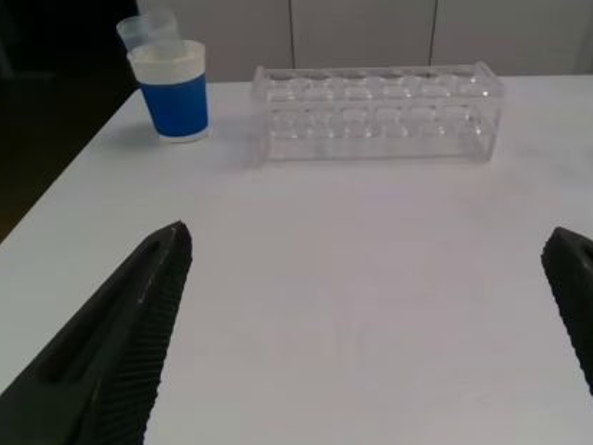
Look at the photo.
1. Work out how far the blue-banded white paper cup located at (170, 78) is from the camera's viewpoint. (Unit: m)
I'd say 0.459 meters.
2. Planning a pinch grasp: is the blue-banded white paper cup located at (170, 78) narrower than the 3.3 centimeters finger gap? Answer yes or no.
No
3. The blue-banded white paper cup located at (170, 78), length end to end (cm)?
8.7 centimeters end to end.
